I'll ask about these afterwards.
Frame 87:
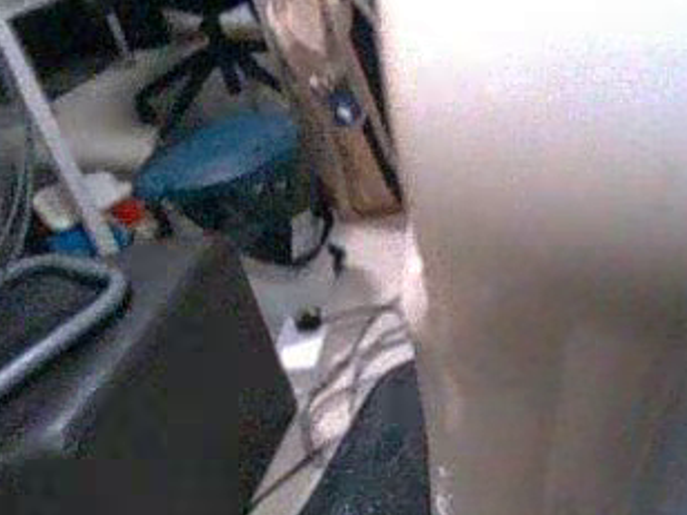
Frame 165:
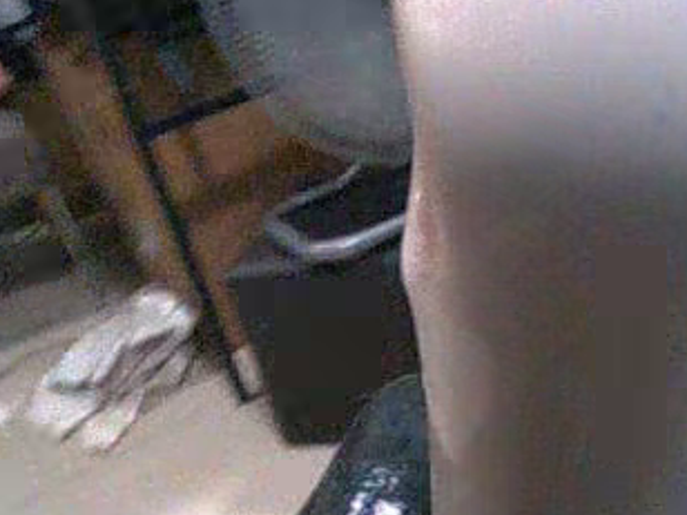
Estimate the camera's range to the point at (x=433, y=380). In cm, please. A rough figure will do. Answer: 6 cm
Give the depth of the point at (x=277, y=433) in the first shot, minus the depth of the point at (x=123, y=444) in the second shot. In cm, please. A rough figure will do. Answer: -18 cm
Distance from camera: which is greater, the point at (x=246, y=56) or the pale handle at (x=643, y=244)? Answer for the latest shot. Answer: the point at (x=246, y=56)
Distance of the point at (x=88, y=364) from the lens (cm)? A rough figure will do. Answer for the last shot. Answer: 143 cm
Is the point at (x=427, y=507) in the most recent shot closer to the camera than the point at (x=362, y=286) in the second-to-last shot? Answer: yes
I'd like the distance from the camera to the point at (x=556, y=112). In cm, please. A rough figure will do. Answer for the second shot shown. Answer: 5 cm
